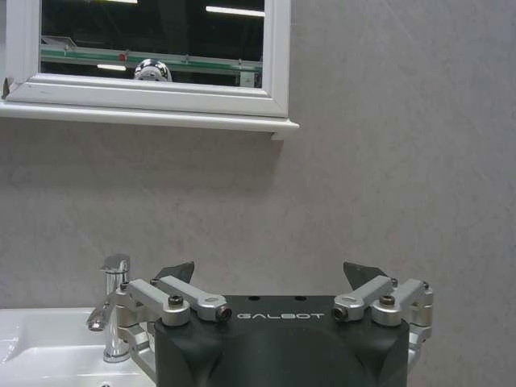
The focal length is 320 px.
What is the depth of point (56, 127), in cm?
63.3
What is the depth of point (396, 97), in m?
0.723
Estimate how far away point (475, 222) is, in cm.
75.1
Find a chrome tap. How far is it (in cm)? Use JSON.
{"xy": [102, 318], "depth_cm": 47.9}
